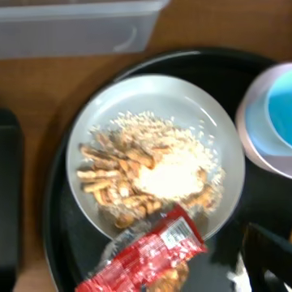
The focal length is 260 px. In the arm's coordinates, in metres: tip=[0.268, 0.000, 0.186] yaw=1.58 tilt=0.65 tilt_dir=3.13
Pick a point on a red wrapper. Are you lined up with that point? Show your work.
Red wrapper: pixel (161, 248)
Spot straight below the gripper: (112, 212)
Gap right in the image ≈ 0.045 m
Gap up in the image ≈ -0.030 m
Image right, in the arm's axes = (cos(yaw), sin(yaw)) = (cos(1.58), sin(1.58)) = (-0.009, 1.000)
Image up, in the arm's axes = (-sin(yaw), cos(yaw)) = (-1.000, -0.009)
Move = gap right × image right + gap up × image up = 0.045 × (-0.009, 1.000) + (-0.030) × (-1.000, -0.009) = (0.030, 0.045) m
Target = tip + move = (0.268, 0.000) + (0.030, 0.045) = (0.298, 0.045) m
Distance to move = √(0.030² + 0.045²) = 0.054 m
Lined up (within 0.02 m)? 0.054 ≥ 0.02, so no
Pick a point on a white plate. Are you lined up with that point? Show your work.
White plate: pixel (214, 136)
Spot straight below the gripper: (112, 212)
Gap right in the image ≈ 0.115 m
Gap up in the image ≈ 0.084 m
Image right, in the arm's axes = (cos(yaw), sin(yaw)) = (cos(1.58), sin(1.58)) = (-0.009, 1.000)
Image up, in the arm's axes = (-sin(yaw), cos(yaw)) = (-1.000, -0.009)
Move = gap right × image right + gap up × image up = 0.115 × (-0.009, 1.000) + 0.084 × (-1.000, -0.009) = (-0.085, 0.114) m
Target = tip + move = (0.268, 0.000) + (-0.085, 0.114) = (0.183, 0.114) m
Distance to move = √((-0.085)² + 0.114²) = 0.142 m
Lined up (within 0.02 m)? 0.142 ≥ 0.02, so no
